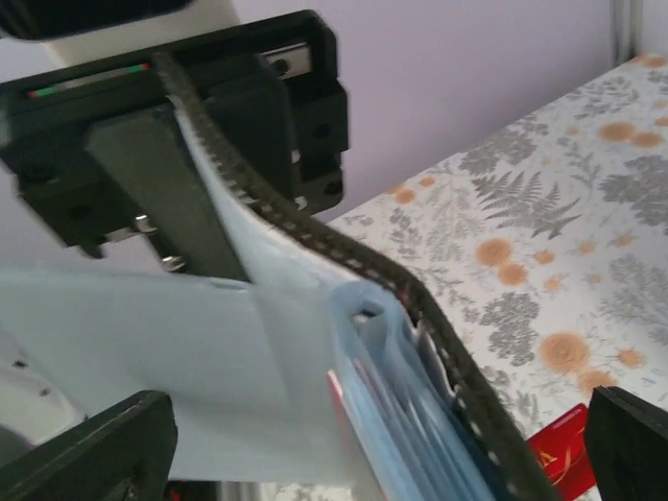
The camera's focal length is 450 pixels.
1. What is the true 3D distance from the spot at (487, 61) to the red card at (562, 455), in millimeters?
521 millimeters
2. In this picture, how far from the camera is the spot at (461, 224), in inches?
21.8 inches
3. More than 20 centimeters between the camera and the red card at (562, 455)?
yes
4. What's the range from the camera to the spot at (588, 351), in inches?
15.0 inches
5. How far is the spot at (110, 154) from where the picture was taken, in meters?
0.109 meters
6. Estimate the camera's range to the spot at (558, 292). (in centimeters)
43.3 centimeters
